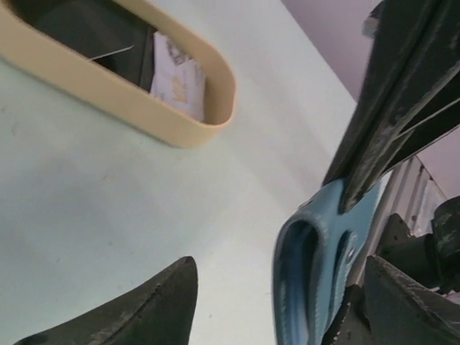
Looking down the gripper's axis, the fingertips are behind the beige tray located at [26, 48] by 16 centimetres.
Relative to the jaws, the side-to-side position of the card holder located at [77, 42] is 15 centimetres to the left.
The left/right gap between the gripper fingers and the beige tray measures 16 centimetres to the left.
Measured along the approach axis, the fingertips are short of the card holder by 19 centimetres.
